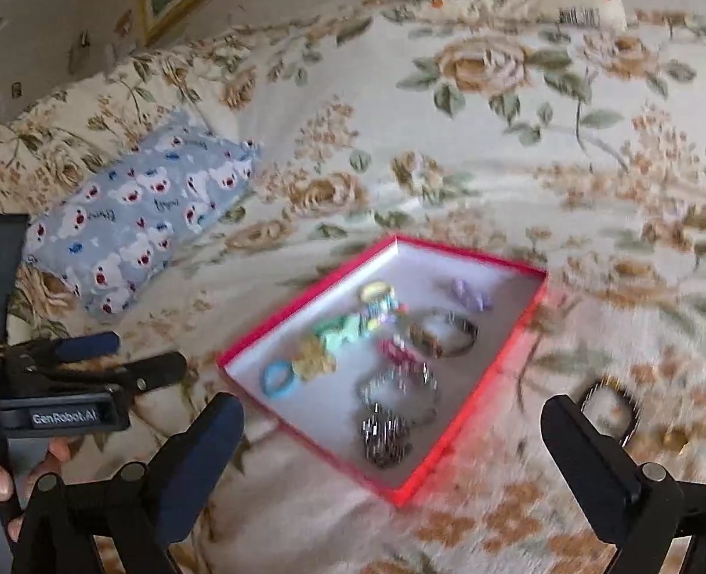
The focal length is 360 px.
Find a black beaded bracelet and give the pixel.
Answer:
[614, 407]

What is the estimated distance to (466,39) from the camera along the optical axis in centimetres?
52.2

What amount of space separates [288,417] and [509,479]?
18.2 cm

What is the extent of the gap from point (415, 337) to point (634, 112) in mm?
539

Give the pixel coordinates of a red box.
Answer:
(474,388)

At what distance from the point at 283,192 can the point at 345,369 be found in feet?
1.751

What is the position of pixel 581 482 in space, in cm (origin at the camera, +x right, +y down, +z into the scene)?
(5.8, 5.1, 6.8)

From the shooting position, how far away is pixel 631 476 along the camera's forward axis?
54 mm

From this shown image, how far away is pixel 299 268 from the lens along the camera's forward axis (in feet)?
1.693

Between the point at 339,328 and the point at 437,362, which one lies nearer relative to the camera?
the point at 437,362

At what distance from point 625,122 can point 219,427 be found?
26.32 inches

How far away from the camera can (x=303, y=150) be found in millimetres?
726

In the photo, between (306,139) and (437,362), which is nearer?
(437,362)

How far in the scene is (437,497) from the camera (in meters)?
0.194

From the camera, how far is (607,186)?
1.542ft

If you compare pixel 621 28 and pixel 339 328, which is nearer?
pixel 339 328

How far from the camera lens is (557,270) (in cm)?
37.0

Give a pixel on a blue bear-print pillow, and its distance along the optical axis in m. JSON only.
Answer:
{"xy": [145, 208], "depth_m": 0.623}

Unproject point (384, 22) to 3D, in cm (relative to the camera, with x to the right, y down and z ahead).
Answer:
(4.8, -53.4, 57.5)

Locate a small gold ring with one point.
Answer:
[674, 439]

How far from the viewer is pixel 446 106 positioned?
0.572 meters
